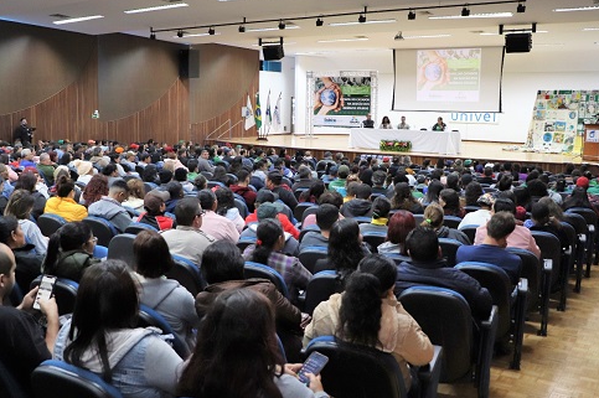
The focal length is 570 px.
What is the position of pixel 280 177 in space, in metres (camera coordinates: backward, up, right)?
(-7.17, 0.26, -0.24)

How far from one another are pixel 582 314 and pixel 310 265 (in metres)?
3.01

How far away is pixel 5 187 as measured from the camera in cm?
622

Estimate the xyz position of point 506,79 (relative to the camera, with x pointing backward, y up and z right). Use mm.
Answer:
(-21180, 4328, 7504)

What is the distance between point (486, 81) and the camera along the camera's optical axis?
703 inches

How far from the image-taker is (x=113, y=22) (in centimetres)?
1393

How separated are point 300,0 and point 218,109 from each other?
11434 millimetres

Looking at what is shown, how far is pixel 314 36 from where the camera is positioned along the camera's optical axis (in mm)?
16867

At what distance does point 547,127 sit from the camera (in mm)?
19321

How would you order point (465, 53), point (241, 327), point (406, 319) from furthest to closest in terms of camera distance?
point (465, 53) > point (406, 319) > point (241, 327)

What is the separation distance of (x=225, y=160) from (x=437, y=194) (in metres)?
5.61

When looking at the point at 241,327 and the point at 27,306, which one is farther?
the point at 27,306

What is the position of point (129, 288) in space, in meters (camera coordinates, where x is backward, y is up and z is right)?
(-1.96, -0.31, -0.58)

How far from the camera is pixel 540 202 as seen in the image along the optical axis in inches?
211

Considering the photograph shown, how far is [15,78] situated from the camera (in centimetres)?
1496

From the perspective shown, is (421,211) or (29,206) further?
(421,211)

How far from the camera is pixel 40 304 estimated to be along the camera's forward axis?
2374mm

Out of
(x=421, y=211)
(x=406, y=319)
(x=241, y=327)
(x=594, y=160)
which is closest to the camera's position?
(x=241, y=327)

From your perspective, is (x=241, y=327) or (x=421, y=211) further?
(x=421, y=211)

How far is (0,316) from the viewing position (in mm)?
2108

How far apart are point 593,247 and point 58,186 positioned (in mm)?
6061

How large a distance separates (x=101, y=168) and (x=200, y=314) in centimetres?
621

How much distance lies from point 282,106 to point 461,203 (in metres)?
19.6
